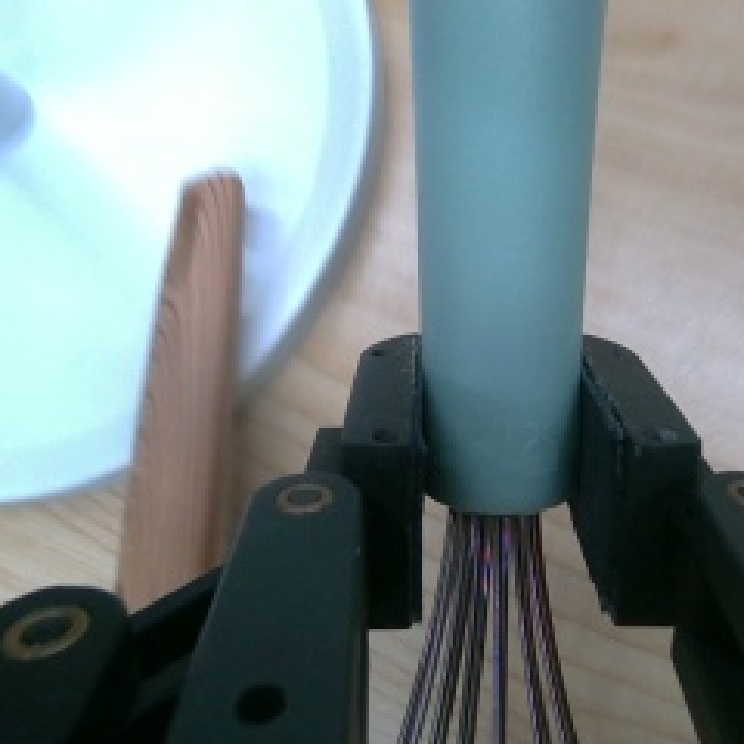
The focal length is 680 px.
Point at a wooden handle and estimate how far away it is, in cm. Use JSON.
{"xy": [178, 478], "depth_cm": 14.3}
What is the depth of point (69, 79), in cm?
18.1
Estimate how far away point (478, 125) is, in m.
0.08
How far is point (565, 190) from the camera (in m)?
0.08
